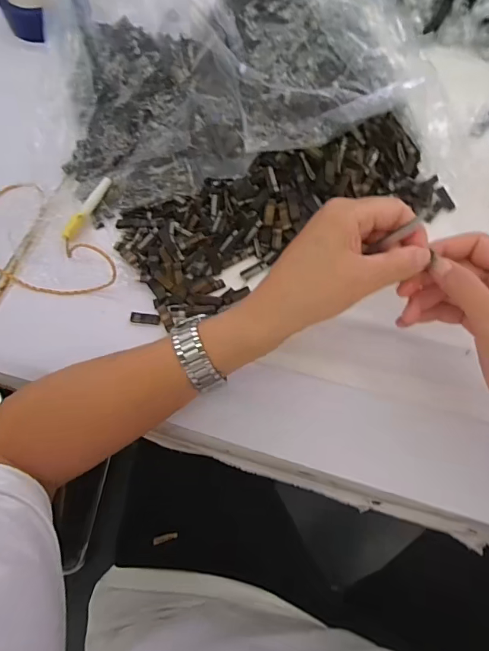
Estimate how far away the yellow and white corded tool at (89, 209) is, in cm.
46.7
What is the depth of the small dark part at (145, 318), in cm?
42.2
